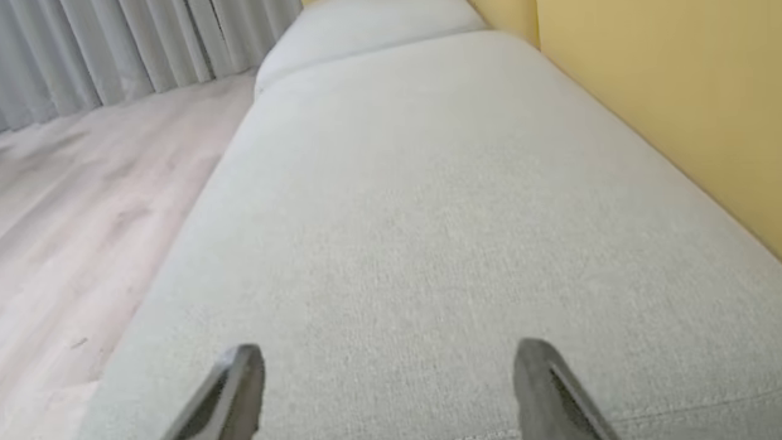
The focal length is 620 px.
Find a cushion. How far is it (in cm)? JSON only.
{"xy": [438, 216], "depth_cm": 55.3}
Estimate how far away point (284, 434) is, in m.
0.404
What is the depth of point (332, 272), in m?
0.515
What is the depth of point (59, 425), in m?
1.047
